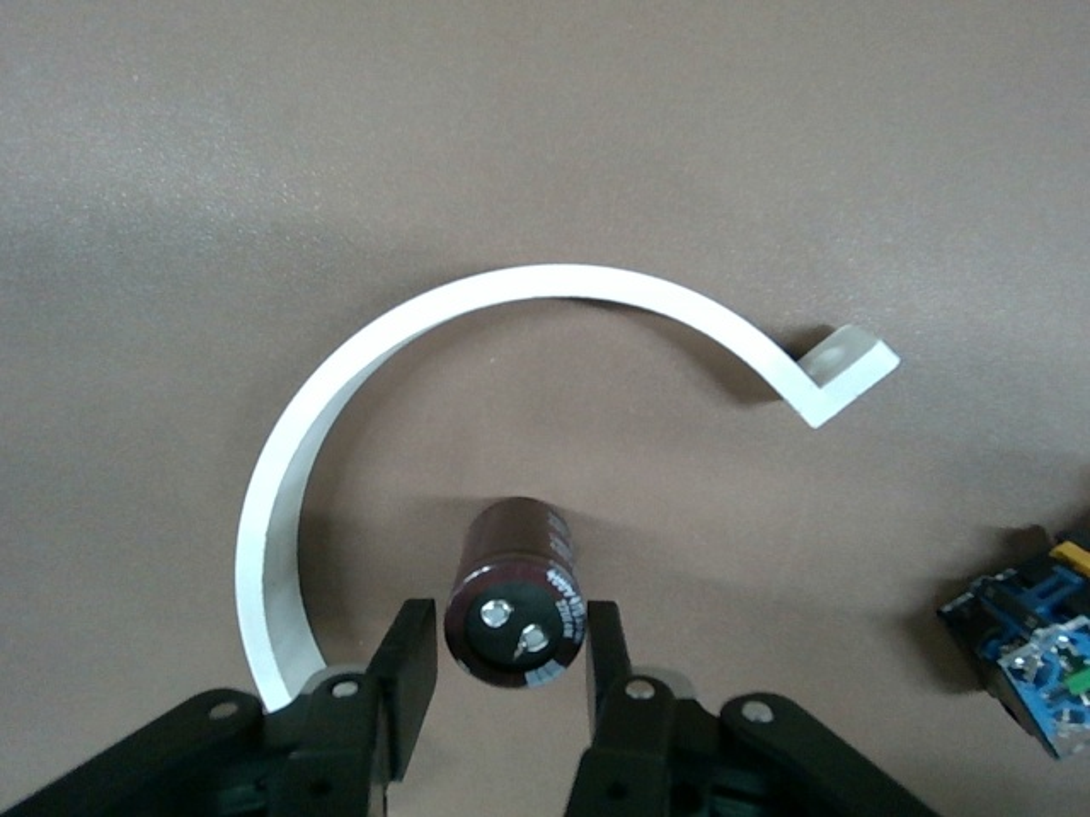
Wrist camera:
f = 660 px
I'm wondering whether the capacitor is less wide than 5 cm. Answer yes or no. yes
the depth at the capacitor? 14.1 cm
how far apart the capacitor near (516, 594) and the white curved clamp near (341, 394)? 6.4 cm
